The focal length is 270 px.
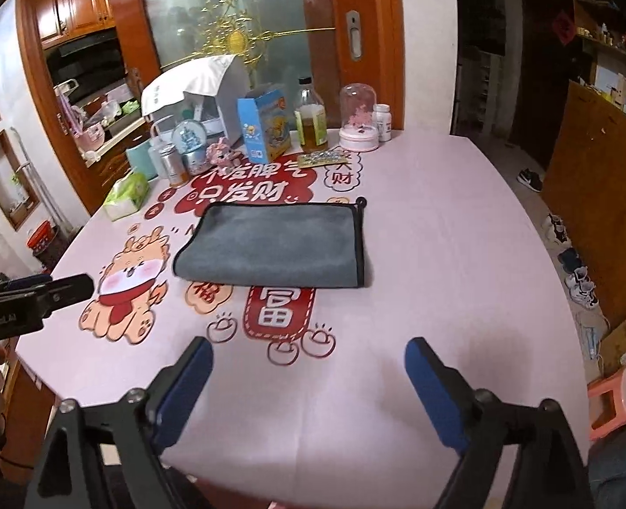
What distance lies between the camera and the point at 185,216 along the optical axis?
0.535m

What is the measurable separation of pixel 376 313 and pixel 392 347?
5.1 centimetres

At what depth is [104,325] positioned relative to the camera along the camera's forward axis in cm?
35.5

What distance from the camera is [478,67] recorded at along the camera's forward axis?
1984 mm

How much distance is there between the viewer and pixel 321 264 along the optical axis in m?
0.371

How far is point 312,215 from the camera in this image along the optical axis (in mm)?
470

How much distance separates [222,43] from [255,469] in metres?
1.008

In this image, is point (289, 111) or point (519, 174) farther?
point (519, 174)

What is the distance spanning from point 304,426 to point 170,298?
0.932 feet

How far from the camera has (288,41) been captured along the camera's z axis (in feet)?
2.050

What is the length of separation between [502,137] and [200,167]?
339.9cm

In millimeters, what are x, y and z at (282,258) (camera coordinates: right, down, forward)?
(-46, 5, 399)

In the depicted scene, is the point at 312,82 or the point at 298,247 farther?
the point at 312,82

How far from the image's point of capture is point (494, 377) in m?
0.247

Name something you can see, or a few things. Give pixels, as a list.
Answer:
- pink stool [615, 398]

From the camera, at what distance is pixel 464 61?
6.532 ft

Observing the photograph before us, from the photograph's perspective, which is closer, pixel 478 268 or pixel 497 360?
pixel 497 360

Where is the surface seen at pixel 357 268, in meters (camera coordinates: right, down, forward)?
(0.059, 0.018, 0.350)
